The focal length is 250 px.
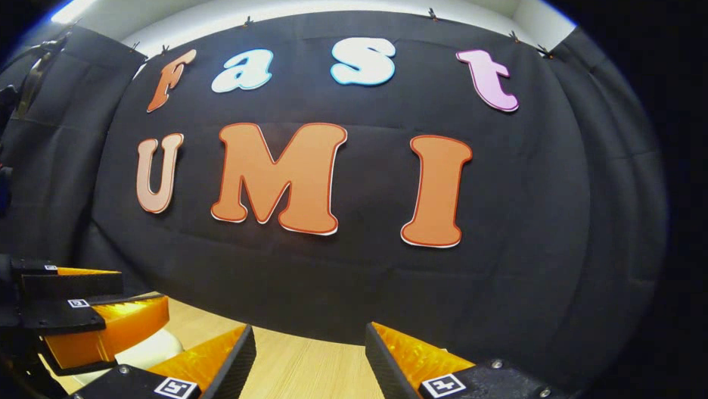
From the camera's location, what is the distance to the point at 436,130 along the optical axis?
0.56 metres

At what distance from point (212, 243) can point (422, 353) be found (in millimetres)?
683

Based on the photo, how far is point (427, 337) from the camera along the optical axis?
582 millimetres

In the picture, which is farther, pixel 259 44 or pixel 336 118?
pixel 259 44

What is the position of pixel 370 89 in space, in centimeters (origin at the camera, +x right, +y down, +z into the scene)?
(5.6, -32.6, 58.1)

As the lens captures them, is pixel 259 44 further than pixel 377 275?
Yes

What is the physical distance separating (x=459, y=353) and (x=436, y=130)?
0.73 m

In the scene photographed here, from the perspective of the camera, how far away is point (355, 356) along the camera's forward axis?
550mm

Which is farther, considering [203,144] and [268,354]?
[203,144]

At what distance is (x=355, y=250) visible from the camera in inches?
22.70

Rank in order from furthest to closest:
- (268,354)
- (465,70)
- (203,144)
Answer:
(203,144) > (465,70) > (268,354)

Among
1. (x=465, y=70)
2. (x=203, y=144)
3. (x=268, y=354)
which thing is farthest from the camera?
(x=203, y=144)

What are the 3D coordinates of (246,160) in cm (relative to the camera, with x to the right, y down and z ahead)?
(-28.2, -12.2, 59.7)

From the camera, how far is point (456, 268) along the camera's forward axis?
560 millimetres

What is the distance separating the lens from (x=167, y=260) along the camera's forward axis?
623 millimetres

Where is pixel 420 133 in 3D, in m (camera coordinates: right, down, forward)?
(0.169, -0.182, 0.564)

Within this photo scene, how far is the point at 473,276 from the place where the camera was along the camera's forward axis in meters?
0.56

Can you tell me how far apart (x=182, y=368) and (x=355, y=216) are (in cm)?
51.9

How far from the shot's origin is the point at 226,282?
0.61 m

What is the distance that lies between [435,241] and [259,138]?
0.54m

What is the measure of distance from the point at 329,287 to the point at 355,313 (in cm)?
11.6

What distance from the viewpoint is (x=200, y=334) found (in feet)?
1.62

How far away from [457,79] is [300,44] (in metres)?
0.49
